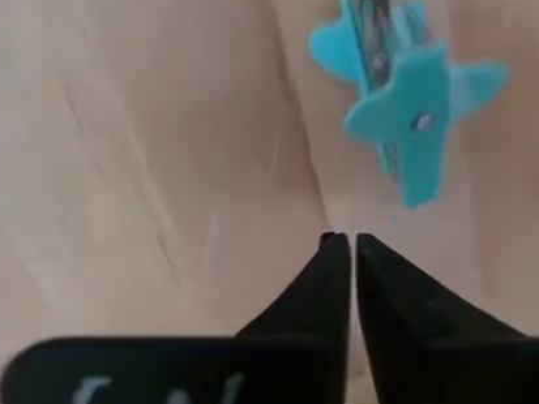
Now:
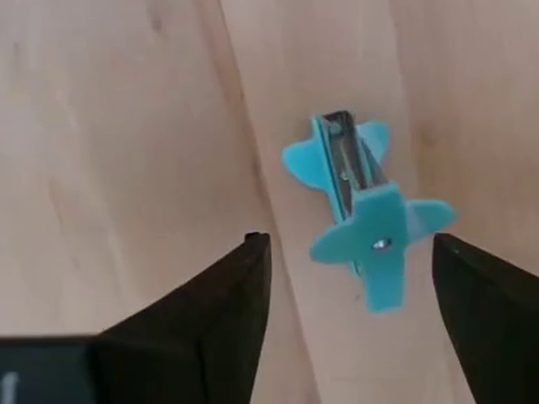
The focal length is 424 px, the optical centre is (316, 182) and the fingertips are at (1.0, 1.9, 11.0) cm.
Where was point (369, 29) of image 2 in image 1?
out of view
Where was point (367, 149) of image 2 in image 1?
[409, 11]
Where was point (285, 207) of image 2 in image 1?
[313, 105]
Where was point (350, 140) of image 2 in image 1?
[385, 13]
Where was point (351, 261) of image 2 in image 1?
[382, 149]
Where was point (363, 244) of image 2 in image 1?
[400, 120]
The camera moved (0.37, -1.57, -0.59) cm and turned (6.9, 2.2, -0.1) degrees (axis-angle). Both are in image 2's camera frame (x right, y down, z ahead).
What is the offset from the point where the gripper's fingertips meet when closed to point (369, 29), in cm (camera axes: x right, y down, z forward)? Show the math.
Match in image 1: out of view, so can't triangulate
Depth ≈ 12.4 cm
Right of the camera = (x - centre x) × depth / focal length = (369 - 316) × 12.4 / 424 = 1.6 cm
Down from the camera = (y - centre y) × depth / focal length = (29 - 182) × 12.4 / 424 = -4.5 cm
From the fingertips = (right, down, depth) - fingertips = (1.6, -4.5, 12.4) - (1.0, 1.9, 11.0) = (0.6, -6.4, 1.4) cm
Would closing now pinch that exact spot? no
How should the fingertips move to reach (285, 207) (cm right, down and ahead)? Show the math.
Match in image 1: (313, 105)
Lens distortion: small
Corrected for the turn = (313, 105) rotated by (-6.9, -2.2, 0.1) degrees = (297, 157)
Disparity in y = 157 - 207 = -50 px
Pixels from centre = 157 - 182 = -25 px
Depth = (focal length × move down - pixels from centre × move ahead) / disparity = (424 × (-1.57) - (-25) × (-0.59)) / (-50) = (-665.68 - 14.75) / (-50) = -680.43 / (-50) = 13.6 cm
Right of the camera = (x - centre x) × depth / focal length = (285 - 316) × 13.6 / 424 = -1.0 cm
Down from the camera = (y - centre y) × depth / focal length = (207 - 182) × 13.6 / 424 = 0.8 cm
From the fingertips = (right, down, depth) - fingertips = (-1.0, 0.8, 13.6) - (1.0, 1.9, 11.0) = (-2.0, -1.1, 2.6) cm
Would closing now pinch that exact spot? no
